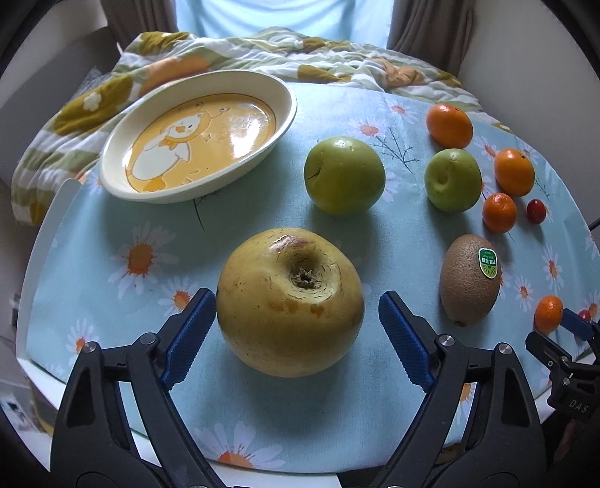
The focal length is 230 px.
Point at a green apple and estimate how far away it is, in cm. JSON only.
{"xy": [344, 172], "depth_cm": 12.9}
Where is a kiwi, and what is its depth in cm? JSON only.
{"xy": [469, 275], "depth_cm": 11.0}
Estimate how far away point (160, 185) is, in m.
0.17
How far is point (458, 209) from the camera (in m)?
0.15
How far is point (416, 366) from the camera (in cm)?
6.5
